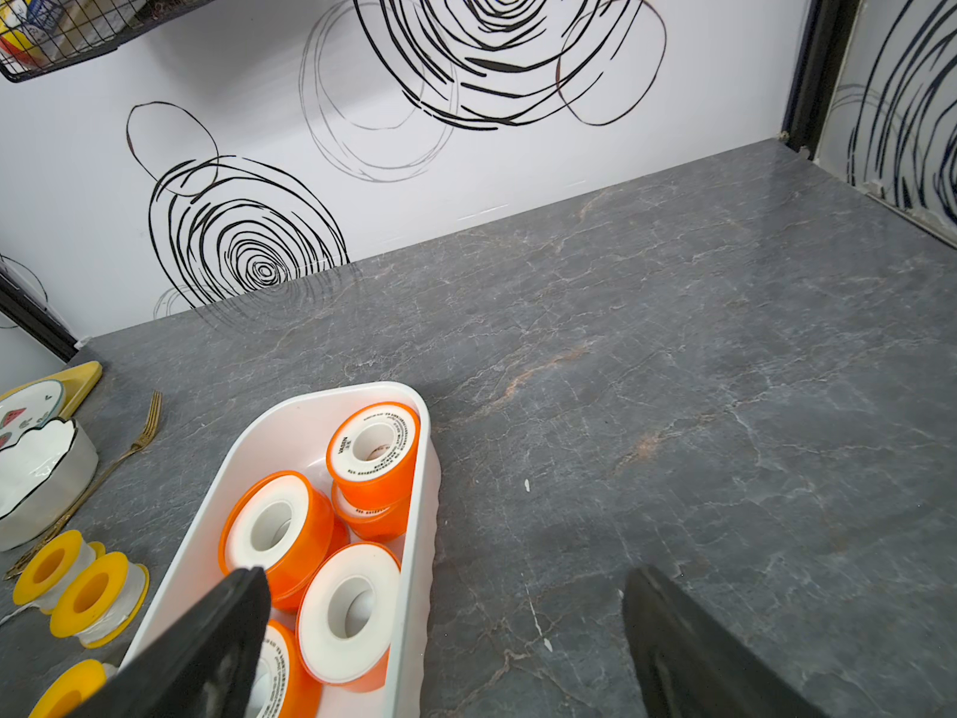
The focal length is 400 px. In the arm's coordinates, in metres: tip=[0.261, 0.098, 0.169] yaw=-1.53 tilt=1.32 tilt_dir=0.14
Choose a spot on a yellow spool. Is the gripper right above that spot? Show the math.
Yellow spool: at (99, 604)
Spot straight below the gripper: below the picture
Error right in the picture ≈ -0.323 m
Error up in the picture ≈ 0.069 m
Picture right, in the arm's axes = (cos(yaw), sin(yaw)) = (cos(-1.53), sin(-1.53)) = (0.041, -0.999)
Picture up, in the arm's axes = (-sin(yaw), cos(yaw)) = (0.999, 0.041)
Move = error right · picture right + error up · picture up = -0.323 · (0.041, -0.999) + 0.069 · (0.999, 0.041) = (0.056, 0.326) m
Goal = tip + move = (0.261, 0.098) + (0.056, 0.326) = (0.317, 0.424) m
Length of the move = √(0.056² + 0.326²) = 0.331 m
Lined up (within 0.02 m)? 0.331 ≥ 0.02, so no
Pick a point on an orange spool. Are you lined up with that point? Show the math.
Orange spool: at (295, 529)
Spot straight below the gripper: below the picture
Error right in the picture ≈ -0.141 m
Error up in the picture ≈ 0.084 m
Picture right, in the arm's axes = (cos(yaw), sin(yaw)) = (cos(-1.53), sin(-1.53)) = (0.041, -0.999)
Picture up, in the arm's axes = (-sin(yaw), cos(yaw)) = (0.999, 0.041)
Move = error right · picture right + error up · picture up = -0.141 · (0.041, -0.999) + 0.084 · (0.999, 0.041) = (0.078, 0.144) m
Goal = tip + move = (0.261, 0.098) + (0.078, 0.144) = (0.339, 0.242) m
Length of the move = √(0.078² + 0.144²) = 0.164 m
Lined up (within 0.02 m)? 0.164 ≥ 0.02, so no
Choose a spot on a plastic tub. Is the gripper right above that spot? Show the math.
Plastic tub: at (286, 437)
Spot straight below the gripper: below the picture
Error right in the picture ≈ -0.181 m
Error up in the picture ≈ 0.168 m
Picture right, in the arm's axes = (cos(yaw), sin(yaw)) = (cos(-1.53), sin(-1.53)) = (0.041, -0.999)
Picture up, in the arm's axes = (-sin(yaw), cos(yaw)) = (0.999, 0.041)
Move = error right · picture right + error up · picture up = -0.181 · (0.041, -0.999) + 0.168 · (0.999, 0.041) = (0.160, 0.188) m
Goal = tip + move = (0.261, 0.098) + (0.160, 0.188) = (0.421, 0.286) m
Length of the move = √(0.160² + 0.188²) = 0.247 m
Lined up (within 0.02 m)? 0.247 ≥ 0.02, so no
